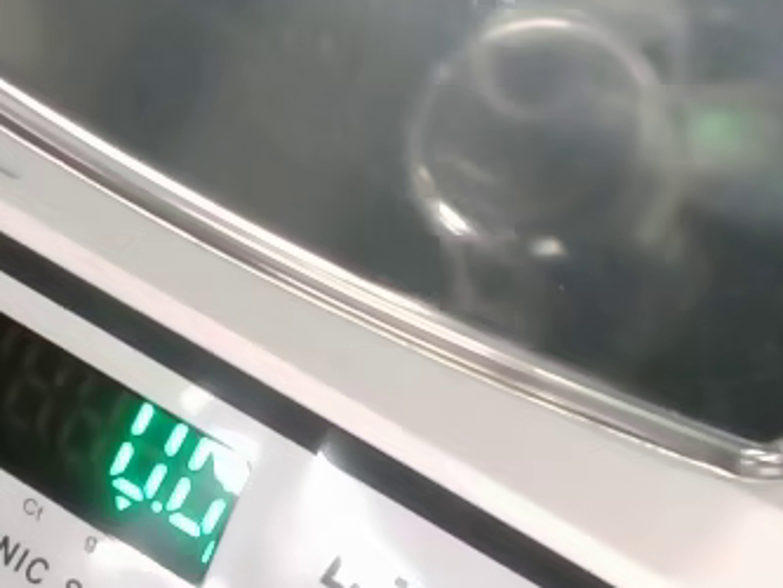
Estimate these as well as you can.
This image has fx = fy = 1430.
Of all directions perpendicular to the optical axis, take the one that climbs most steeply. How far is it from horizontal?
~19°
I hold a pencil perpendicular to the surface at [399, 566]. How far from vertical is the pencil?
~29°
